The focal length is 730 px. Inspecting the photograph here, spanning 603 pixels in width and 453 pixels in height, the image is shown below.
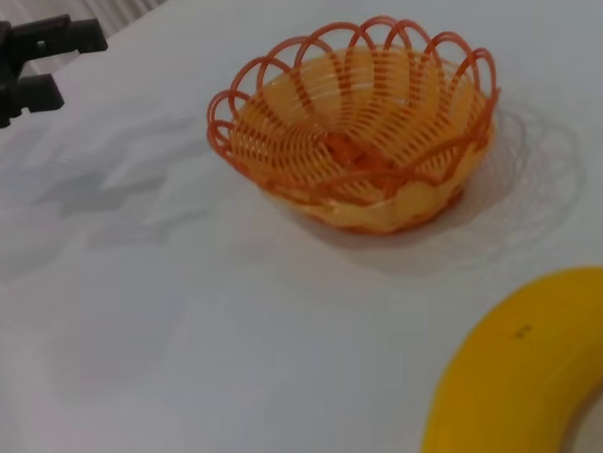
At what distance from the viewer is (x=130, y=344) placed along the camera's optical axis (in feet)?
1.136

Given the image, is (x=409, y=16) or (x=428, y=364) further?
(x=409, y=16)

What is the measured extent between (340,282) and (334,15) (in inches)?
11.86

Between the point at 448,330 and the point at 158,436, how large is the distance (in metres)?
0.121

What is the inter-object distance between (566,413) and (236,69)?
1.307 feet

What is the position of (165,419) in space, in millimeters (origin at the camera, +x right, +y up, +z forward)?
(-54, -78, 298)

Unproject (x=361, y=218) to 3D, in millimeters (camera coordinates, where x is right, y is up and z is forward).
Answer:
(25, 4, 310)

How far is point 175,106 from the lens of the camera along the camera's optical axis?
21.39 inches

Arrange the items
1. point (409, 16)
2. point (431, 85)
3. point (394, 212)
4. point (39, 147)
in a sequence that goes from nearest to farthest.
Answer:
1. point (394, 212)
2. point (431, 85)
3. point (409, 16)
4. point (39, 147)

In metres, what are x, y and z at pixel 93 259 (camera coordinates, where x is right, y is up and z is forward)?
(-0.118, -0.018, 0.421)

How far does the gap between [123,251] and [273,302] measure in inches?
4.88

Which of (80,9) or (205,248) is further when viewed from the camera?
(80,9)

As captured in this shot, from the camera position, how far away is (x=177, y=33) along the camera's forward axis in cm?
68.0

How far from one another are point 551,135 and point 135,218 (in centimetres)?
24.0

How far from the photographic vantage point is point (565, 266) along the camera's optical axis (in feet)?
0.896

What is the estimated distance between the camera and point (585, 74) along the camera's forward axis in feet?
1.189

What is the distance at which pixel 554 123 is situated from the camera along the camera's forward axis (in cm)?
34.2

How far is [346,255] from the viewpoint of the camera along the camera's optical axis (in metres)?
0.331

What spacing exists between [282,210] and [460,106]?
0.105 metres

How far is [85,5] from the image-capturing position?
5.145 ft

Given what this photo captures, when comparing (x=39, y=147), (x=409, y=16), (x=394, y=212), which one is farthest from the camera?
(x=39, y=147)

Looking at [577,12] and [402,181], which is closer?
[402,181]

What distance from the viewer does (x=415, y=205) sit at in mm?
305
